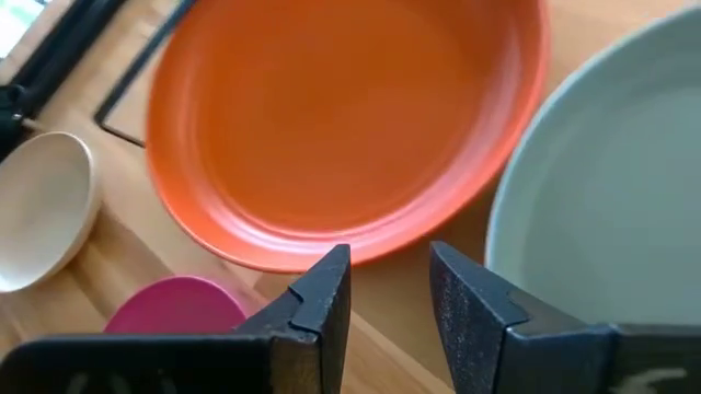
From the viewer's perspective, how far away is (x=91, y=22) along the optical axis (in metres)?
0.530

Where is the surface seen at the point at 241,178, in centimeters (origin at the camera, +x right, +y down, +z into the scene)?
(-6.4, -1.1, 19.6)

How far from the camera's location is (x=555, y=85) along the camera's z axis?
310mm

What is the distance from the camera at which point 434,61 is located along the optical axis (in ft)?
0.603

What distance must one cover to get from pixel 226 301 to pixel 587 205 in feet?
0.965

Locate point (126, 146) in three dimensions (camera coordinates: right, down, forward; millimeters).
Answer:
(-295, -66, 450)

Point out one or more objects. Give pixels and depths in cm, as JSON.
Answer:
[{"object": "pale green plate", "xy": [613, 208], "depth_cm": 13.0}]

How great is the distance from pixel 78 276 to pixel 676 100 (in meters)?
0.540

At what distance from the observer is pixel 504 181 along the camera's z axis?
4.87 inches

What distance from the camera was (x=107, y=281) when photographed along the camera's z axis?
39.6 centimetres

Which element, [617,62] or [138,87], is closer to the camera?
[617,62]

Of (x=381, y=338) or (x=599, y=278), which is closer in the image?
(x=599, y=278)

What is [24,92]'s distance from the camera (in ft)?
1.691

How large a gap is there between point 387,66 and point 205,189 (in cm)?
11.8

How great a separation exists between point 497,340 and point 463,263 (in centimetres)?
2.6

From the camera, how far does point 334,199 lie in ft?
0.589

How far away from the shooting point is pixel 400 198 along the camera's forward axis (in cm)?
17.0

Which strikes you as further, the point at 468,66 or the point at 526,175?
the point at 468,66
